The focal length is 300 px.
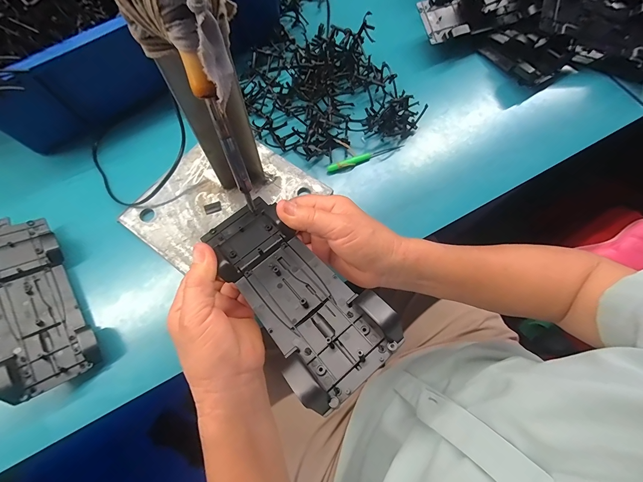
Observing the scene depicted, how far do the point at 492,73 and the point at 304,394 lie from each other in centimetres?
55.8

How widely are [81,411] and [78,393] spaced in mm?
18

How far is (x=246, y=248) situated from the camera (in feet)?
0.879

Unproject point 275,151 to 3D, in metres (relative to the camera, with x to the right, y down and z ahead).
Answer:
(-0.064, -0.124, 0.410)

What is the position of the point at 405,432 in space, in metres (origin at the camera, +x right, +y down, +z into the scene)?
(0.088, 0.199, 0.308)

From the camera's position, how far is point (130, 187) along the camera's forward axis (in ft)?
1.263

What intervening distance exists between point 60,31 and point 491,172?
560 millimetres

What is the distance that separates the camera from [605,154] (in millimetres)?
873

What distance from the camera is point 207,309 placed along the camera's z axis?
0.758 ft

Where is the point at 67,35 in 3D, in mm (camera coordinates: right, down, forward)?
(-288, -233, 337)

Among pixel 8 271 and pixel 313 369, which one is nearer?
pixel 313 369

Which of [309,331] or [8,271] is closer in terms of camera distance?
[309,331]

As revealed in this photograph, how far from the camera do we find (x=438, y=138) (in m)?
0.433

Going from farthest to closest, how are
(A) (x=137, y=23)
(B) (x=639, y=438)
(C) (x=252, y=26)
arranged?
(C) (x=252, y=26)
(A) (x=137, y=23)
(B) (x=639, y=438)

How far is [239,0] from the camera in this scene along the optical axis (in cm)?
40.2

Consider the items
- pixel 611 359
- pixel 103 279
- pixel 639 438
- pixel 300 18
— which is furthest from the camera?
pixel 300 18

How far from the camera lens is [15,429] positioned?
293mm

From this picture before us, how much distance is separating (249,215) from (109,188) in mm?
230

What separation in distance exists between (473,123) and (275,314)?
1.355ft

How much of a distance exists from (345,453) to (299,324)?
306 mm

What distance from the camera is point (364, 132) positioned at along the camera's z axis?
1.393 feet

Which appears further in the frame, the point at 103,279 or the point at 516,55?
the point at 516,55

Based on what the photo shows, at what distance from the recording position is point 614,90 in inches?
19.08
